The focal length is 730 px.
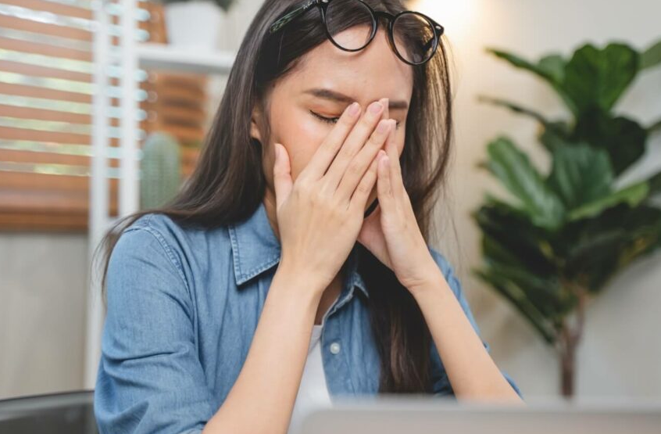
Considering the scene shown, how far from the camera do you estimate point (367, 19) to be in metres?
0.88

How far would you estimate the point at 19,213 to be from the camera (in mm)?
1861

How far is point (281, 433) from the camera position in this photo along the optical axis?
0.71m

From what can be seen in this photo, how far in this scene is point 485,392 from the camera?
0.86 m

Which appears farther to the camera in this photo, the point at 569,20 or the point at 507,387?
the point at 569,20

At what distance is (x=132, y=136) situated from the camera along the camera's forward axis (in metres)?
1.76

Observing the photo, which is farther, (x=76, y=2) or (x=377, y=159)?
(x=76, y=2)

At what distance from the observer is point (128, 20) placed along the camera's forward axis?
5.78 feet

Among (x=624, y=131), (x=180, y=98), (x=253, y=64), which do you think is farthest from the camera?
(x=180, y=98)

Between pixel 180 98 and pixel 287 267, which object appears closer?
pixel 287 267

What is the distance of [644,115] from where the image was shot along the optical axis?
1995 mm

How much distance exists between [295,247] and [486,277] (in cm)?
138

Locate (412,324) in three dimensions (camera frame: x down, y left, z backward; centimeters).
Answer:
(15, -11, -101)

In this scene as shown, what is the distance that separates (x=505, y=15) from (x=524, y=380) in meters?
1.25

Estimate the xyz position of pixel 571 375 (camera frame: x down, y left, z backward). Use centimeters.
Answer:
(45, -68, -203)

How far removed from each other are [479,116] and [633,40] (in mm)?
638

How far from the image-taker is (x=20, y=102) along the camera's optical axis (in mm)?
1882

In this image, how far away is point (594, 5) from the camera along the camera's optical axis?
218cm

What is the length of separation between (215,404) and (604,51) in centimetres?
136

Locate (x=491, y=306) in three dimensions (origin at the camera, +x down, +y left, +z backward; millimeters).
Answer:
(312, -563, -2540)

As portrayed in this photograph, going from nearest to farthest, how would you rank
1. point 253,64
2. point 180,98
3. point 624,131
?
point 253,64 → point 624,131 → point 180,98

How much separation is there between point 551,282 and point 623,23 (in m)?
0.78

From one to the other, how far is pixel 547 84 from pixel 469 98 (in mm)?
374
